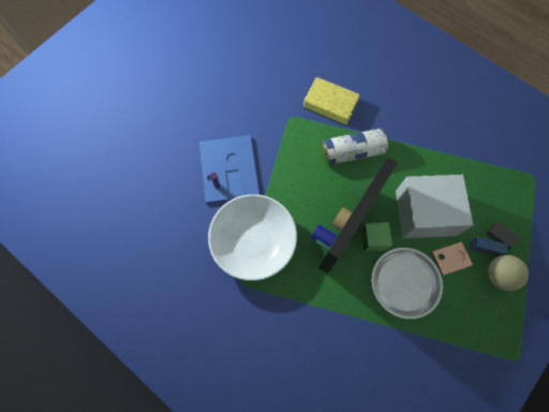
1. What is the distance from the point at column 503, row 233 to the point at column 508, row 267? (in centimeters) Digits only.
9.4
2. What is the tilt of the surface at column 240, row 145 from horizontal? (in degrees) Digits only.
0
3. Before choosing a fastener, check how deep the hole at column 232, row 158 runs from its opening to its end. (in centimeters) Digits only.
0.4
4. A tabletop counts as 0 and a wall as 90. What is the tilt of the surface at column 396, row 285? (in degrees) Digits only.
0
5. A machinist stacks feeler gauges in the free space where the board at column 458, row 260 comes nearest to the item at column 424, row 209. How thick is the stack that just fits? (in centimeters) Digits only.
1.5
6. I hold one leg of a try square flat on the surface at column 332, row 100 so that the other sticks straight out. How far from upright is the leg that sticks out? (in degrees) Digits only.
0
